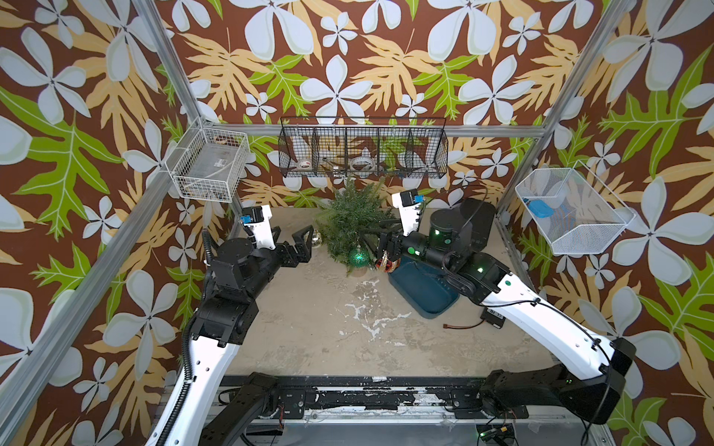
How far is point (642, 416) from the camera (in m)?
0.63
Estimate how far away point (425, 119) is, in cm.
94.0
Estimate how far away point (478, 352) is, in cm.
85.0
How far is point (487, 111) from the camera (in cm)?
92.0
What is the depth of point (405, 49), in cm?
77.6
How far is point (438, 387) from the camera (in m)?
0.79
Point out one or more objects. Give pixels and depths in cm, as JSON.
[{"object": "white mesh angled basket", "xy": [587, 216], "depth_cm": 79.5}, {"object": "aluminium corner frame post", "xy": [154, 24], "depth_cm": 70.9}, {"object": "black base rail", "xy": [296, 397], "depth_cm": 76.4}, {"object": "white wire square basket", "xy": [210, 164], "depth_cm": 87.5}, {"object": "blue object in basket", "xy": [540, 208], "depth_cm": 87.7}, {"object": "right aluminium frame post", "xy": [608, 23], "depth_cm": 71.6}]
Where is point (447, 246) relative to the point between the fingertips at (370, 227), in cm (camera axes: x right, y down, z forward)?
13.2, 4.1, -15.3
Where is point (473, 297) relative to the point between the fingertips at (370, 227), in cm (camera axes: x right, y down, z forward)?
17.9, 13.2, -15.0
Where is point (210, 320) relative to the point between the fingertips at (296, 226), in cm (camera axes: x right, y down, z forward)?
-9.5, 16.1, -20.1
